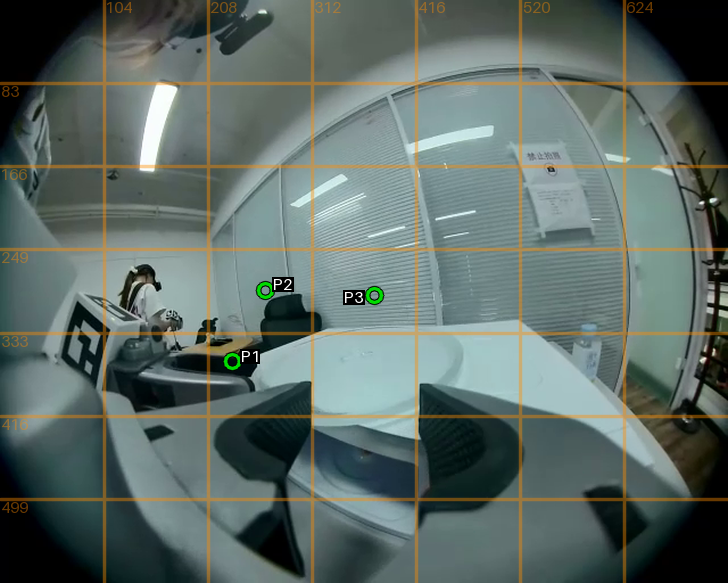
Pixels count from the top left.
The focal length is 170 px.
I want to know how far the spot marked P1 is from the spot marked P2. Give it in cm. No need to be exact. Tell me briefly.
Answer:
154 cm
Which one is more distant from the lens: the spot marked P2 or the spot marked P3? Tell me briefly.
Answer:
Probably the spot marked P2.
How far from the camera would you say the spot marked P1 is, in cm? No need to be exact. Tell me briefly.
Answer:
It's about 16 cm away.
